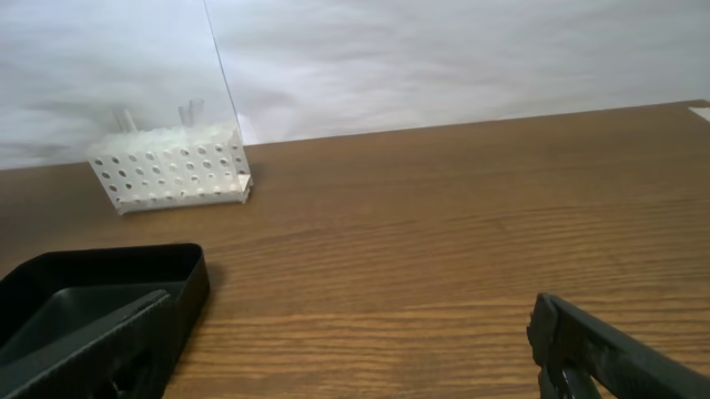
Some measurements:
[request] If a pan meant to centre the tray @ column 111, row 266 went the right way but far too far, which edge of the view would the tray @ column 111, row 266 drift toward, left or right?
A) left
B) right
[reply] B)
[request] Which image direction, right or left, takes a centred tool toward the tray @ column 111, row 266?
A) left
B) right
[reply] A)
